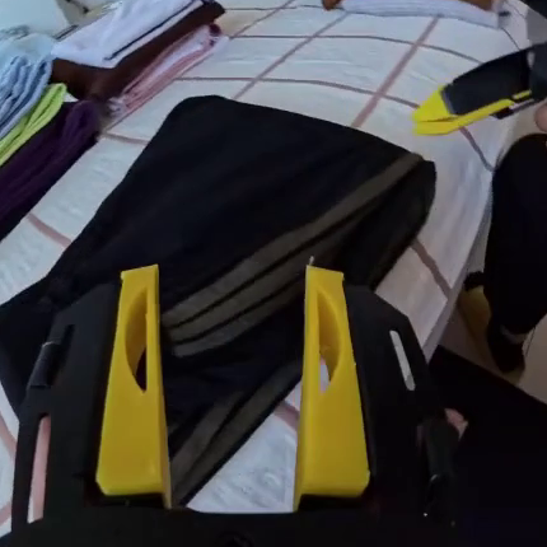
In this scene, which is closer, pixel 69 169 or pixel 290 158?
pixel 290 158

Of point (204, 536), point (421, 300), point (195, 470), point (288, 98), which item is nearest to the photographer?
point (204, 536)

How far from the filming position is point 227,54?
0.836 metres

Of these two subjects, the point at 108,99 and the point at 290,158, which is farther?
the point at 108,99

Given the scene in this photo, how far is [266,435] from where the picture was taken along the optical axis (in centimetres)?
33.0

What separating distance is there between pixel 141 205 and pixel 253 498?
38.7 cm

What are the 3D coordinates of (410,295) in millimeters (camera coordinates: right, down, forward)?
(165, 26, 414)

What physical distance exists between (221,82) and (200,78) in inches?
3.42

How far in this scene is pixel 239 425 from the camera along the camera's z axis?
1.051 feet

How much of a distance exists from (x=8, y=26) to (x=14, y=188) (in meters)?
2.581

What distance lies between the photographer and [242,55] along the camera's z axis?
807 mm

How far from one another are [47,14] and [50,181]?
2.642m

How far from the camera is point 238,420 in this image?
1.054 ft

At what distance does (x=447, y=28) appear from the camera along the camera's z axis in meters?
0.699

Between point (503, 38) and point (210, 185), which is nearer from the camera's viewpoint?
point (210, 185)

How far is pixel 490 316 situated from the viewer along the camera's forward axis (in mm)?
1069

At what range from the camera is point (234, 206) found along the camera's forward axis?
0.402m

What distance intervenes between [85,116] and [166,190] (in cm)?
42.2

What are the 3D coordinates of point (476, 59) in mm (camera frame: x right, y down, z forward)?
(445, -444, 614)

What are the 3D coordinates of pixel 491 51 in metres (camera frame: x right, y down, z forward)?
(0.505, -0.484, 0.629)

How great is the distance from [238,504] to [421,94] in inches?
26.15

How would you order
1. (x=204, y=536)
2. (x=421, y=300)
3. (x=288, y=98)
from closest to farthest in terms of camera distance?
(x=204, y=536)
(x=421, y=300)
(x=288, y=98)

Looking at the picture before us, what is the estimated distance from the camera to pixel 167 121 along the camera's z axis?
57.1 centimetres
